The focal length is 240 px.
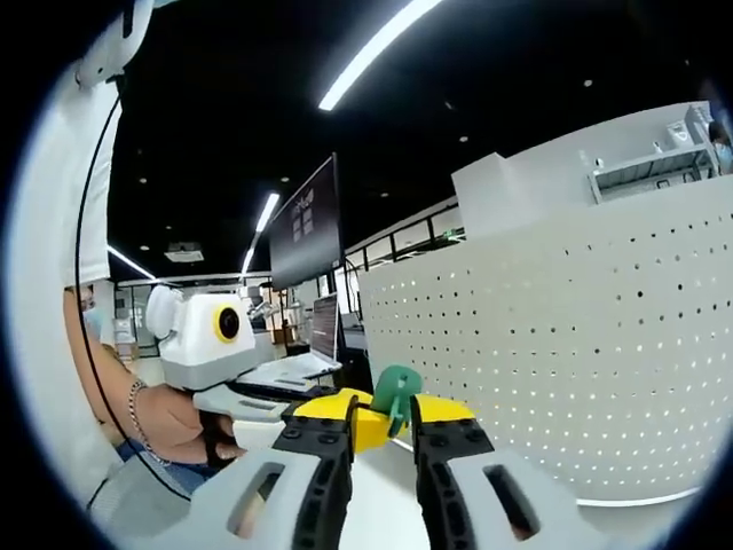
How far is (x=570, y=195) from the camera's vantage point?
6.029 feet

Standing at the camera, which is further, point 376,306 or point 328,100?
point 328,100

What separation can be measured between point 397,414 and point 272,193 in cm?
347.0

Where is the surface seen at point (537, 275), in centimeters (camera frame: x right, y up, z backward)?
(16.9, 0.7, -22.1)

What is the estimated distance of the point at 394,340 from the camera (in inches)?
16.84

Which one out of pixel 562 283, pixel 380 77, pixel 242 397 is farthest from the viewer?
pixel 380 77

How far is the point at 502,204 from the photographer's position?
7.971 ft

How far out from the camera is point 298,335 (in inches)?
166.92

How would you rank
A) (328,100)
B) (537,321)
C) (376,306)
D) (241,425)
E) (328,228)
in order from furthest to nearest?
1. (328,100)
2. (328,228)
3. (376,306)
4. (537,321)
5. (241,425)

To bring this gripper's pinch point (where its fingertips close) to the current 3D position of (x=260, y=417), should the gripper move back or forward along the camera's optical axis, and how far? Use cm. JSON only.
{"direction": "back", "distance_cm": 2.3}

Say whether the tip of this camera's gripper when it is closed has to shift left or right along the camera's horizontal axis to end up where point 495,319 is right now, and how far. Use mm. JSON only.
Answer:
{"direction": "right", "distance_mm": 128}

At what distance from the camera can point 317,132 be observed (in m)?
2.12

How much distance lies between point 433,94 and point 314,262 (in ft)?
7.01

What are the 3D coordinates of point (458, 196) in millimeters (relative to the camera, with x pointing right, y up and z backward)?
(1014, 1097, -2875)

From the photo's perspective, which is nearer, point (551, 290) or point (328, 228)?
point (551, 290)

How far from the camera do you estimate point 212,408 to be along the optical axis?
4.08 inches

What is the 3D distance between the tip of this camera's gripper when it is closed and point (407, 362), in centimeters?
29.0

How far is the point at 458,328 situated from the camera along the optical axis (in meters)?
0.31

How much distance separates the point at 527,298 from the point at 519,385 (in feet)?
0.35

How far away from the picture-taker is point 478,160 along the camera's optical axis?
8.644 ft

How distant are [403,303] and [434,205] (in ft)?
12.55

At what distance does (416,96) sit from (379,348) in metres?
2.35

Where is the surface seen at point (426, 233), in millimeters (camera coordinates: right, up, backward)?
(807, 838, -4083)

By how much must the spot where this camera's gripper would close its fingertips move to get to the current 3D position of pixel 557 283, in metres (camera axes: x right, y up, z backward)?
(0.172, 0.053, -0.075)

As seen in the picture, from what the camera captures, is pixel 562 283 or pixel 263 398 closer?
pixel 263 398

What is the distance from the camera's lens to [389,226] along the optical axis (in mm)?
4722

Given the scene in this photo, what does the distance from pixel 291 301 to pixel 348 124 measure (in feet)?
11.84
